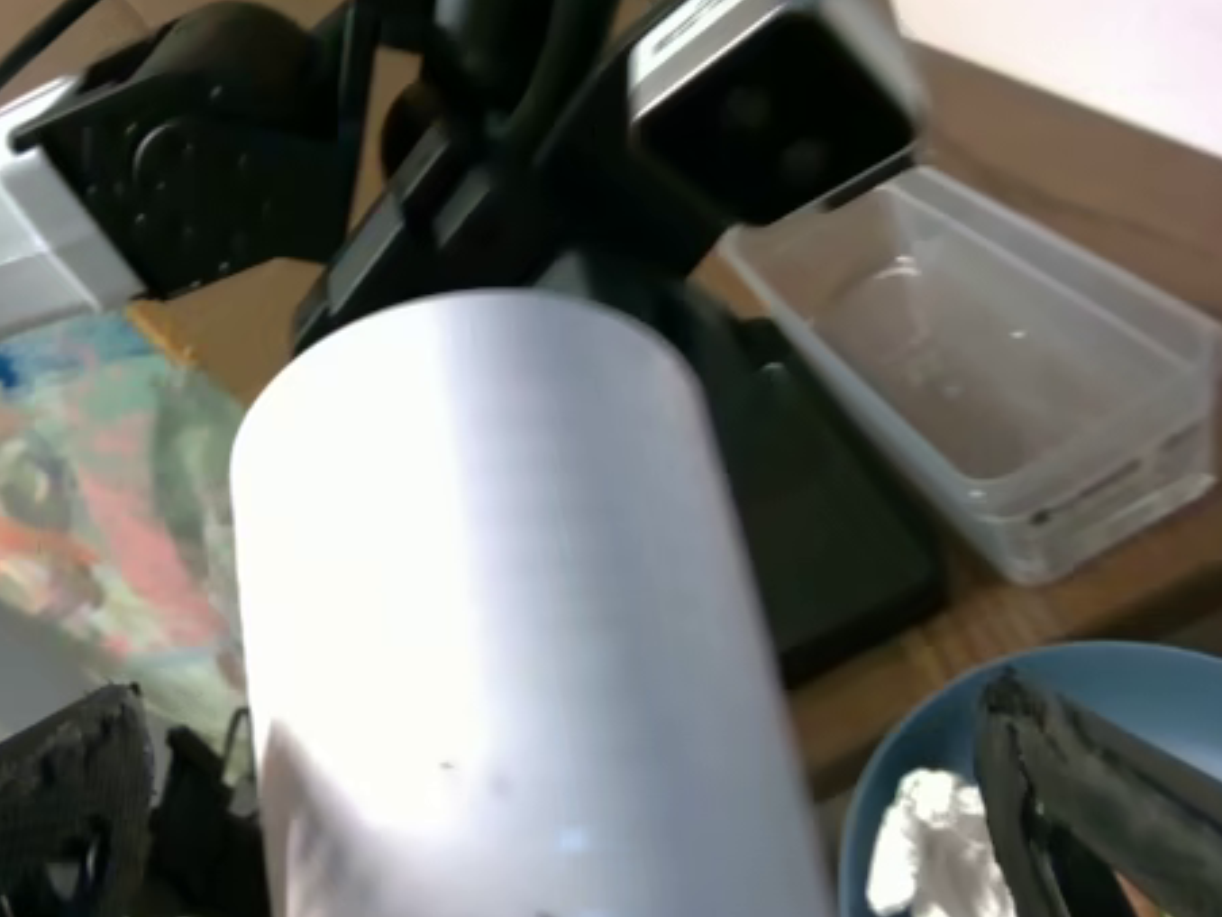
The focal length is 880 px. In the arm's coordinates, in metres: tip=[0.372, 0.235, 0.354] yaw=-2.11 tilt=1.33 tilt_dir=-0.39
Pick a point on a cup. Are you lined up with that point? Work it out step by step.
Cup: at (498, 577)
Spot straight below the gripper: (543, 758)
Error right in the picture ≈ 0.006 m, after correcting for the viewing angle (in raw pixels, the point is left of the landing spot)
Error up in the picture ≈ 0.010 m
Picture right, in the arm's axes = (cos(yaw), sin(yaw)) = (cos(-2.11), sin(-2.11)) = (-0.513, -0.858)
Picture up, in the arm's axes = (-sin(yaw), cos(yaw)) = (0.858, -0.513)
Move = error right × picture right + error up × picture up = 0.006 × (-0.513, -0.858) + 0.010 × (0.858, -0.513) = (0.006, -0.010) m
New position = tip + move = (0.372, 0.235) + (0.006, -0.010) = (0.378, 0.225) m
Distance to move = √(0.006² + (-0.010)²) = 0.012 m
Lined up (within 0.02 m)? 0.012 < 0.02, so yes
